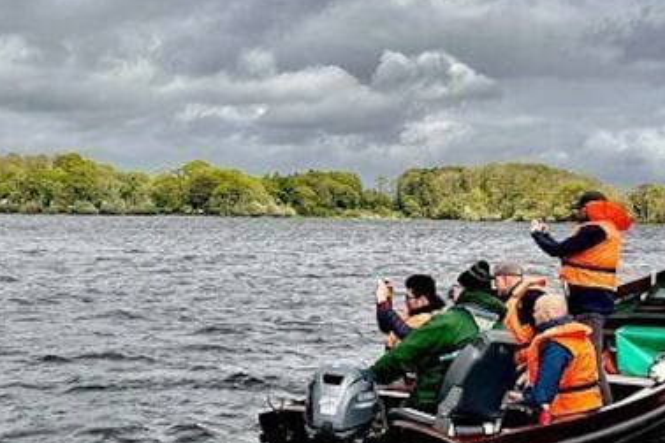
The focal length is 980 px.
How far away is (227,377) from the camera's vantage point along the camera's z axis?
69.6ft

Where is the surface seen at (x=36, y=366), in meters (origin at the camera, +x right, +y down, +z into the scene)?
(-6.68, 3.27, 21.96)

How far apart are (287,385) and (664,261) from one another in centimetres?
6123

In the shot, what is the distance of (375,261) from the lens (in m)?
69.3

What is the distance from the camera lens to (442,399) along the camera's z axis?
1198cm

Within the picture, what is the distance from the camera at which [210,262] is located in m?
62.2

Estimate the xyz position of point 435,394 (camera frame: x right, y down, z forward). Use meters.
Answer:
(1.23, 2.09, 12.18)

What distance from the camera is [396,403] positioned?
43.1 ft

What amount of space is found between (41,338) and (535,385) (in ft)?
57.0

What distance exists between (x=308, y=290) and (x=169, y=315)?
1216cm

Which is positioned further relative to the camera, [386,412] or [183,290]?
[183,290]

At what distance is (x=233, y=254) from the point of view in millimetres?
72605

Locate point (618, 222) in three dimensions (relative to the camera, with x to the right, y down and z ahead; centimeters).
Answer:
(398, 0, 1413)

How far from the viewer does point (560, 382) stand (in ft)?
41.4

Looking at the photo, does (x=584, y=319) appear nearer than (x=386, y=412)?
No

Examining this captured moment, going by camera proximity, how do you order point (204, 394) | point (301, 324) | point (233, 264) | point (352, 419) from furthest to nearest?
point (233, 264) > point (301, 324) > point (204, 394) > point (352, 419)

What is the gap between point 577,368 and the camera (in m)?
12.7

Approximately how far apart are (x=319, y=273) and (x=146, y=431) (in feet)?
129

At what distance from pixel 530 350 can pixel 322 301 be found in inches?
1053

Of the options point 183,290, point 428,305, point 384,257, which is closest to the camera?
point 428,305

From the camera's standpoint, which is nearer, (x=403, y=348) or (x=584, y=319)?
(x=403, y=348)

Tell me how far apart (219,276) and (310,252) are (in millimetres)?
28093

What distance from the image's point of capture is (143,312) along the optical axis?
3364 cm
